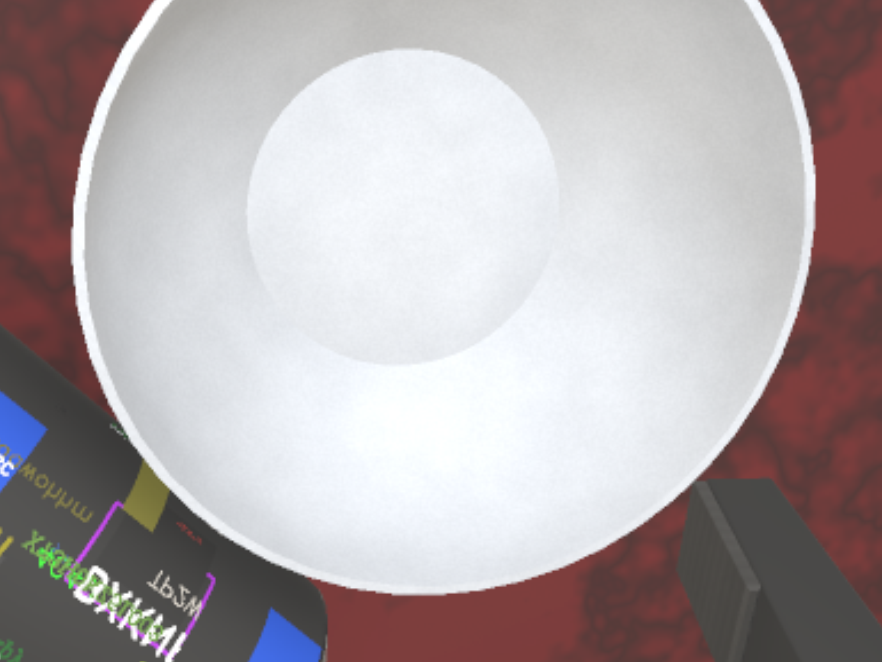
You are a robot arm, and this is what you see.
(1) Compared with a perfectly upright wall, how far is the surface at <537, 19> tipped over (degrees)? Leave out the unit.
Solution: 42
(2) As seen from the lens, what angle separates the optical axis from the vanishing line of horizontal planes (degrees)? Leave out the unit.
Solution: 68
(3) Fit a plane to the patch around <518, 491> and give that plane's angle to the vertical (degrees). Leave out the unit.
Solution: 23
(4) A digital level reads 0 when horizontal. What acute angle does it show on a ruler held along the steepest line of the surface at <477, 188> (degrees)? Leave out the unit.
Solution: 0
